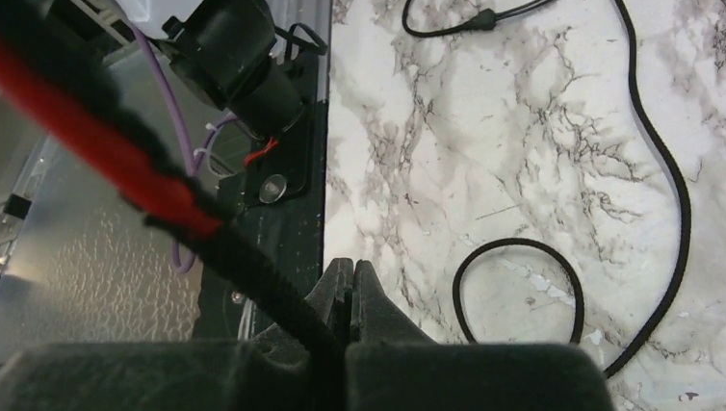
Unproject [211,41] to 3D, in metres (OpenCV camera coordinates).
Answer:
(-0.112, -0.121, 0.312)

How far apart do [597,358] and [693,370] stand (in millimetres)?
42

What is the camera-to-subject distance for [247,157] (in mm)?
426

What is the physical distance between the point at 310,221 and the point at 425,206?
102 millimetres

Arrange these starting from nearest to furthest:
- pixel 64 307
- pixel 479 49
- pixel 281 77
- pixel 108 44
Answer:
pixel 479 49
pixel 281 77
pixel 64 307
pixel 108 44

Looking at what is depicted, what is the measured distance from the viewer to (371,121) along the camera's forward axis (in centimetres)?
38.0

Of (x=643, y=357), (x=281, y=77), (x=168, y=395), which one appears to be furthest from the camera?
(x=281, y=77)

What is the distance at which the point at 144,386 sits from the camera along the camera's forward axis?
3.2 centimetres

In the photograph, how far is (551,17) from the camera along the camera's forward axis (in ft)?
1.12

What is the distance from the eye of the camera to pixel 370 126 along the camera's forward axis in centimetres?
37.8

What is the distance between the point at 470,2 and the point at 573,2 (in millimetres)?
94

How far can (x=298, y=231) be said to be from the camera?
1.175 ft

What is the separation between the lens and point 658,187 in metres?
0.24

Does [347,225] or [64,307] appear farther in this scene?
[64,307]

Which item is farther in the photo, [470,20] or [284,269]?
[470,20]

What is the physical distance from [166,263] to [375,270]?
0.769 ft

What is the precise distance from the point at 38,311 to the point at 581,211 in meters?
0.57

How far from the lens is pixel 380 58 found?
1.361ft

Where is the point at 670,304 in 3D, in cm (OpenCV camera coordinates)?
(16.2, 5.2, 21.4)

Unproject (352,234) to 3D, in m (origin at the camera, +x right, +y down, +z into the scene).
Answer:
(-0.008, 0.023, 0.331)

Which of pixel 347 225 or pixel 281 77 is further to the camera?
pixel 281 77

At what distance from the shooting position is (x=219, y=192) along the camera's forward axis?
43.0cm

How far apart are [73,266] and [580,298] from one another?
535 mm
